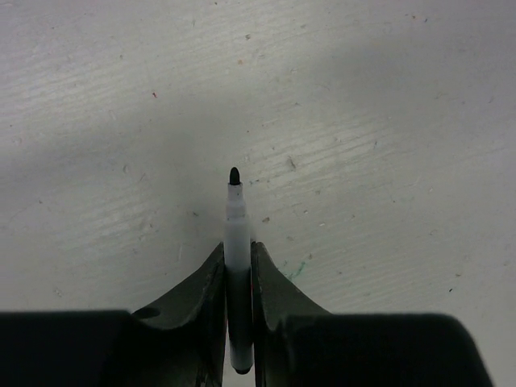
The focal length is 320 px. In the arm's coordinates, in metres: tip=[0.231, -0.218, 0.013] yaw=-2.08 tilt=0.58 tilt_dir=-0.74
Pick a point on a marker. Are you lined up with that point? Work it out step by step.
Marker: at (237, 234)
Where the gripper would land: (244, 242)
Offset right in the picture ≈ -0.007 m
Offset up in the picture ≈ 0.020 m
Picture right, in the arm's axes = (cos(yaw), sin(yaw)) = (cos(-2.08), sin(-2.08)) = (-0.487, -0.873)
Picture up, in the arm's axes = (-sin(yaw), cos(yaw)) = (0.873, -0.487)
Move = offset right * picture right + offset up * picture up = -0.007 * (-0.487, -0.873) + 0.020 * (0.873, -0.487) = (0.021, -0.004) m
Goal = tip + move = (0.231, -0.218) + (0.021, -0.004) = (0.252, -0.222) m
Distance to move = sqrt(0.021^2 + (-0.004)^2) = 0.021 m
Lined up (within 0.02 m)? 0.021 >= 0.02, so no
